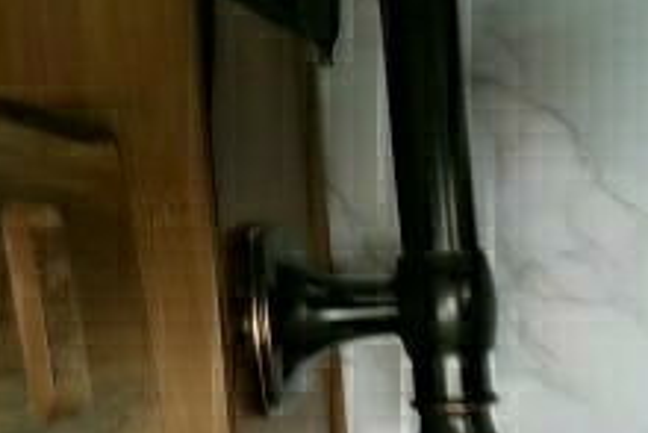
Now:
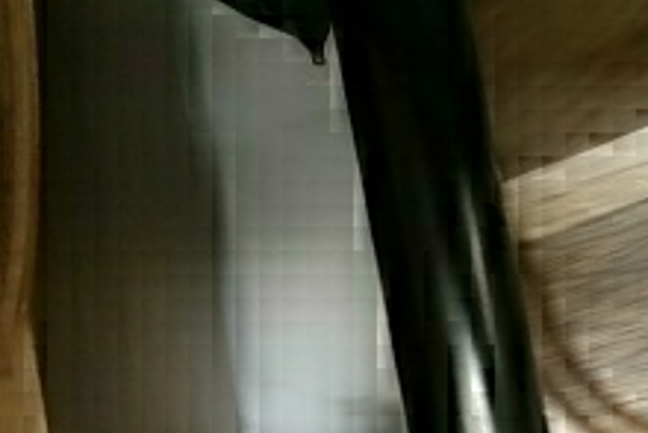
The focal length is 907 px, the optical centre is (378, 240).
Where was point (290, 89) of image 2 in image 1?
out of view
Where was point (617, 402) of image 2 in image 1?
out of view
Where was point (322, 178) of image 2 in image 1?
out of view
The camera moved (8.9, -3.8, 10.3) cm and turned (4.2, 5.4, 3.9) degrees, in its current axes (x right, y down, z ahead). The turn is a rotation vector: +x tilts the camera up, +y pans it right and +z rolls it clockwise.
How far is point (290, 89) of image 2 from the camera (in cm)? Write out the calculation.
Match in image 1: out of view, so can't triangulate
Depth by eye ~ 22.2 cm
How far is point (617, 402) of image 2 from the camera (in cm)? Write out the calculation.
Match in image 1: out of view, so can't triangulate
Depth by eye ~ 19.8 cm
